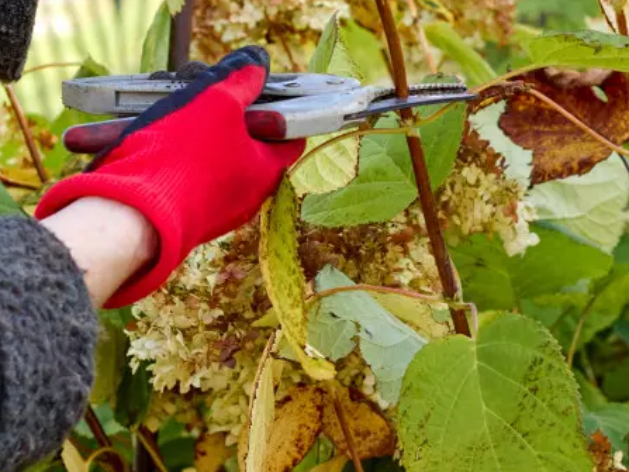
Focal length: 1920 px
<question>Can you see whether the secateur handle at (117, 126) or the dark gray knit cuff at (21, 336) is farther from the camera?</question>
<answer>the secateur handle</answer>
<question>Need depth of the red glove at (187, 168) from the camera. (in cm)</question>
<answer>90.0 cm</answer>
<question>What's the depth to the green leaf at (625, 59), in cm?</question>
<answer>90.9 cm</answer>
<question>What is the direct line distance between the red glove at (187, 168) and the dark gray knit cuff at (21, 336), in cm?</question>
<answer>11.6 cm</answer>
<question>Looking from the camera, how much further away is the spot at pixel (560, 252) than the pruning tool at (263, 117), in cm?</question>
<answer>29.3 cm</answer>
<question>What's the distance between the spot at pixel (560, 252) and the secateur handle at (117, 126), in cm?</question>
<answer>36.9 cm</answer>
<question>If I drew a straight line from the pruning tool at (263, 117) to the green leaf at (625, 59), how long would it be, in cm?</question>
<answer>17.5 cm</answer>
